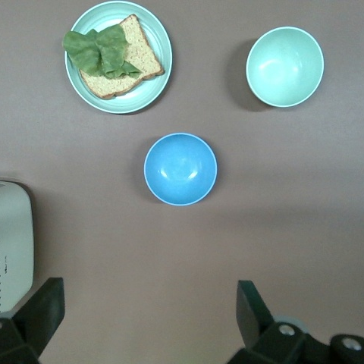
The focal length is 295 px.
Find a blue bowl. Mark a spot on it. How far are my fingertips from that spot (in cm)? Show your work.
Where the fingertips would meet: at (150, 296), depth ~ 16.4 cm
Blue bowl: at (181, 169), depth ~ 58.4 cm
Forward = object depth - fingertip depth = 58.4 - 16.4 = 42.0 cm
Right of the fingertips ~ 3.5 cm
Down from the fingertips ~ -9.4 cm
Straight-line distance = sqrt(forward**2 + right**2 + down**2) = sqrt(42.0**2 + 3.5**2 + (-9.4)**2) = 43.2 cm
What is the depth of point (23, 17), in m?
0.554
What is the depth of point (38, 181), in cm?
60.4
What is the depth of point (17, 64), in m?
0.568
